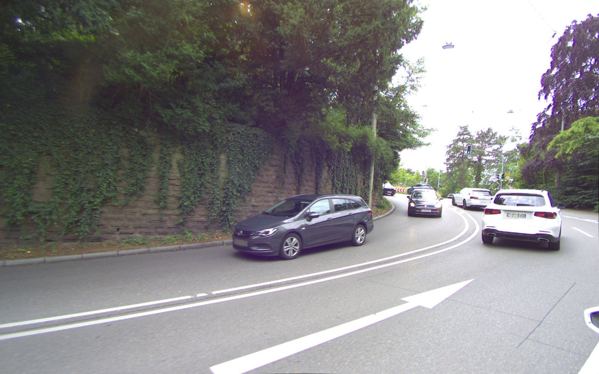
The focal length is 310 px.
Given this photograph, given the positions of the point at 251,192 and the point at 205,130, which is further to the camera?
the point at 251,192

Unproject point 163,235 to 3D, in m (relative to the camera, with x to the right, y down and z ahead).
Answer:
(-3.94, 1.26, 8.76)

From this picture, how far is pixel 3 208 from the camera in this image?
728 centimetres

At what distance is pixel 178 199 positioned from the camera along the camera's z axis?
9.17 meters

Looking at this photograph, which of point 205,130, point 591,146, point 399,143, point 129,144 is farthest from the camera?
point 591,146

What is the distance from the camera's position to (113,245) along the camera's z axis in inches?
315

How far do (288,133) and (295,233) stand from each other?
4.78m

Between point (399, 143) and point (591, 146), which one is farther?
point (591, 146)

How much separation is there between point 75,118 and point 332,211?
7.17m

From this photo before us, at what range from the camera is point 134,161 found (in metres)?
8.65

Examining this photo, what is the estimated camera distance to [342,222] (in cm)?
849

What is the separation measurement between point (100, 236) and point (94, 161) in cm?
192

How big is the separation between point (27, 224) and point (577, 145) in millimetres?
32679

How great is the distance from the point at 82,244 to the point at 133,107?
12.3ft

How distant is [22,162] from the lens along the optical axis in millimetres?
7406

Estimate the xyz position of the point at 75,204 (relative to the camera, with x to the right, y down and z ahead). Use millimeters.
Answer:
(-5794, 369, 7878)

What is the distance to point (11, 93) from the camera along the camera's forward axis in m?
7.58

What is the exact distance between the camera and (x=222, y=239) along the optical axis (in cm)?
934

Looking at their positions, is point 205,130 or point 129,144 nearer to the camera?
point 129,144

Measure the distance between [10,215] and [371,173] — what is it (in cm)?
1503

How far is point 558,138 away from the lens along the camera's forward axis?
92.8ft

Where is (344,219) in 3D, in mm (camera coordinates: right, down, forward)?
(1197, 816, 8657)

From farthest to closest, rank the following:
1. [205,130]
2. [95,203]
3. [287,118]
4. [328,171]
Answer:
1. [328,171]
2. [287,118]
3. [205,130]
4. [95,203]
